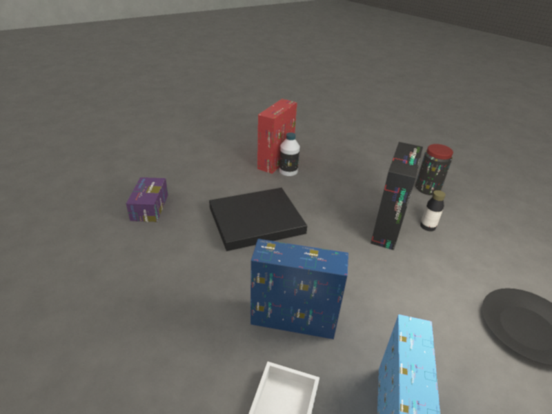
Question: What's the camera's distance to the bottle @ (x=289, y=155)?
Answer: 123.4 cm

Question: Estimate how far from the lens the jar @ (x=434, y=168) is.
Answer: 116.0 cm

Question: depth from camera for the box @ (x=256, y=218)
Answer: 104.4 cm

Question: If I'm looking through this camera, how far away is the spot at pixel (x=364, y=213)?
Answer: 113.1 cm

